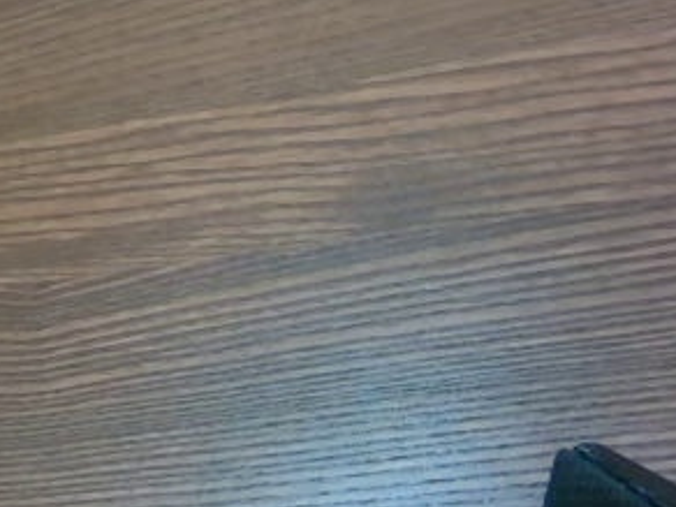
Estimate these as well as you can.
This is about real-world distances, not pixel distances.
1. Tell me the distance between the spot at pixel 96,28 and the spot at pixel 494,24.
175 mm
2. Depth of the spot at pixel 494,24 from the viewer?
301 mm
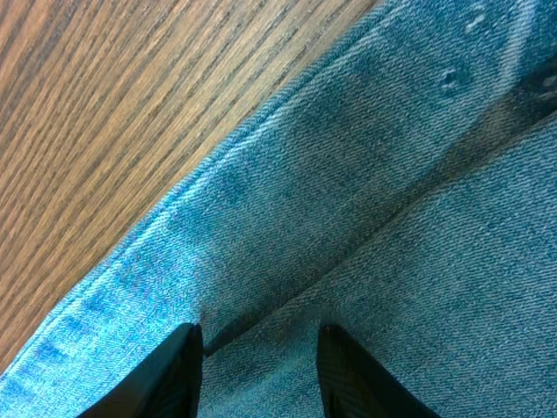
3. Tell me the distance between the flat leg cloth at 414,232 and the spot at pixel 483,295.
21 mm
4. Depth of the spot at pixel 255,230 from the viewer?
96 mm
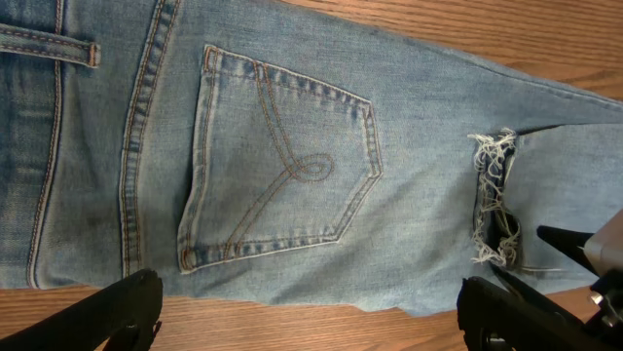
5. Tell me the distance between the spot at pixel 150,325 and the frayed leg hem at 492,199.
296 mm
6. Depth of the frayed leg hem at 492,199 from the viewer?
293 mm
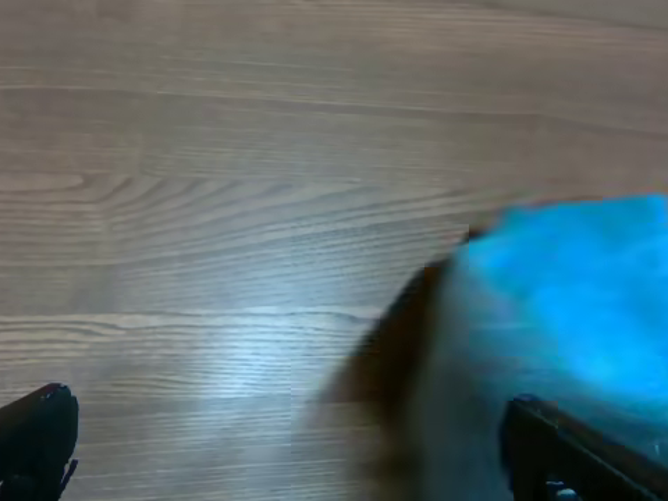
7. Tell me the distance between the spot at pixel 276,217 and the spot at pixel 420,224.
145 mm
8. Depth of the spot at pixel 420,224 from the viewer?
457 mm
